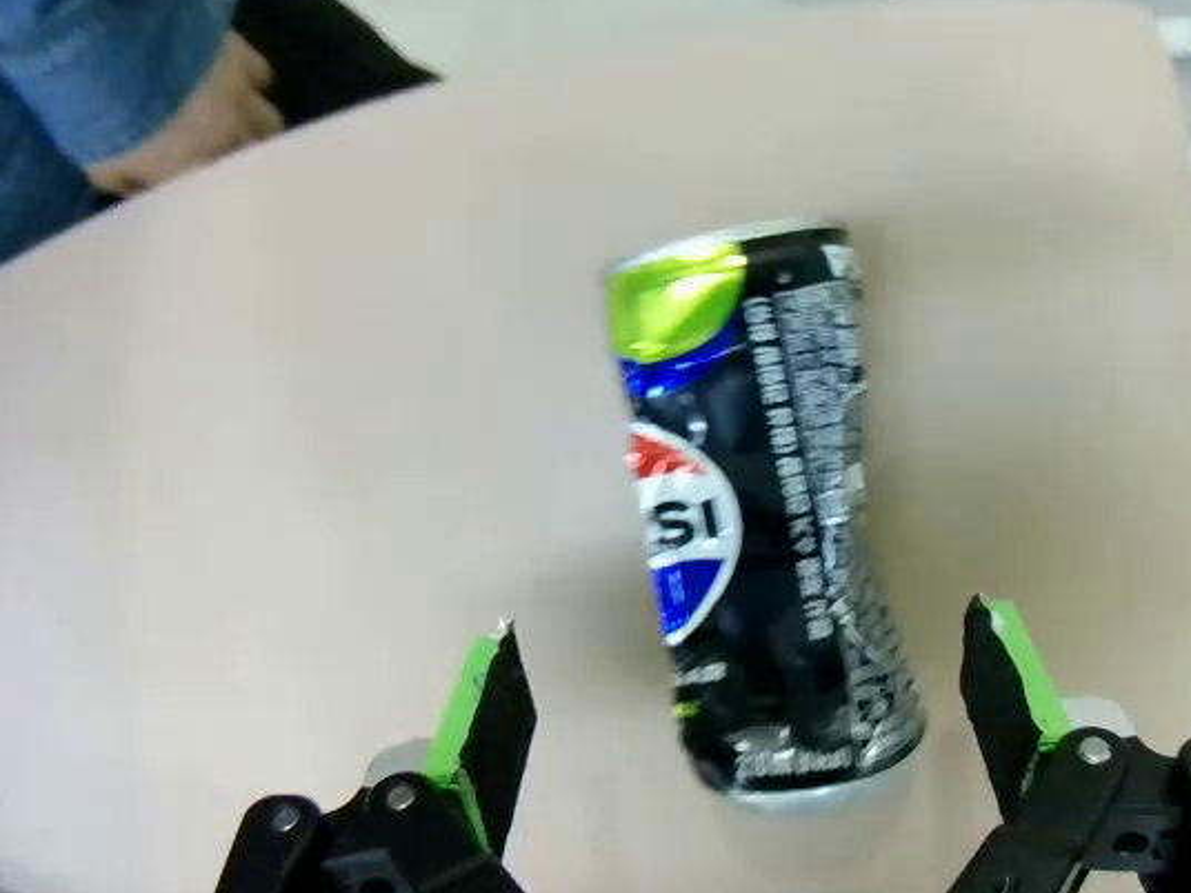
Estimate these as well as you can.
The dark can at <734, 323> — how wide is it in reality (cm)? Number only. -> 4.0
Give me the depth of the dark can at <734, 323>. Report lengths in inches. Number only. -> 5.4
